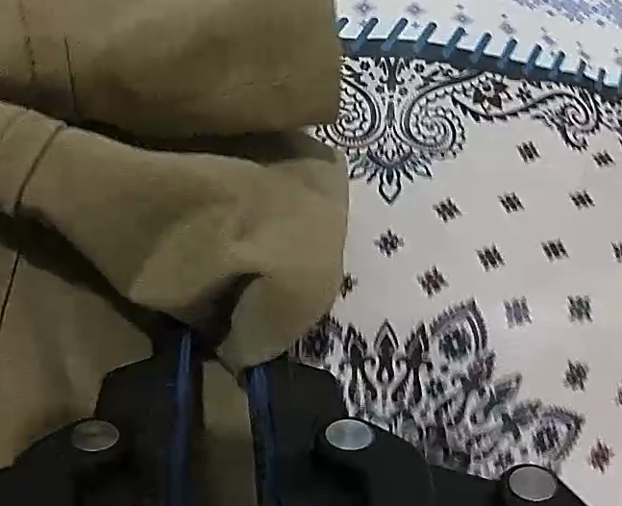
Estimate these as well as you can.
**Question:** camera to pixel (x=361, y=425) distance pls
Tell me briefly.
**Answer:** Roughly 83 mm from the viewpoint.

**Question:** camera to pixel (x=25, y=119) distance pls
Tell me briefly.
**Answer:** Roughly 95 mm from the viewpoint.

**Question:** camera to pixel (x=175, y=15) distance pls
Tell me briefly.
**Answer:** Roughly 100 mm from the viewpoint.

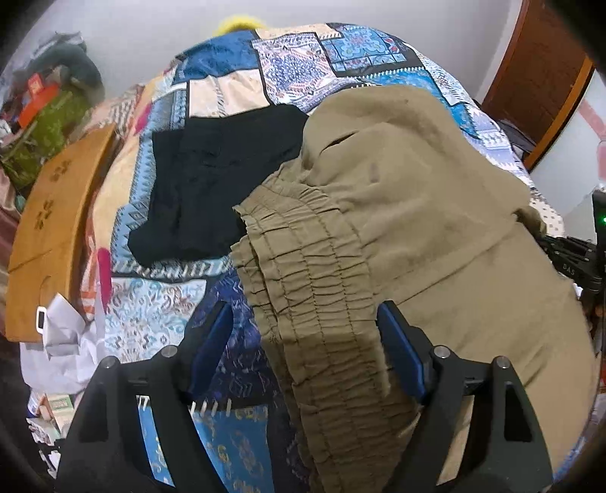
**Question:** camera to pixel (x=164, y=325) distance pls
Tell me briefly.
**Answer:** Roughly 180 mm from the viewpoint.

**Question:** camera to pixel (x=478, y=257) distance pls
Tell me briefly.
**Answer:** Roughly 114 mm from the viewpoint.

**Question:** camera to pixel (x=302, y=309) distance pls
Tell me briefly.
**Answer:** Roughly 105 mm from the viewpoint.

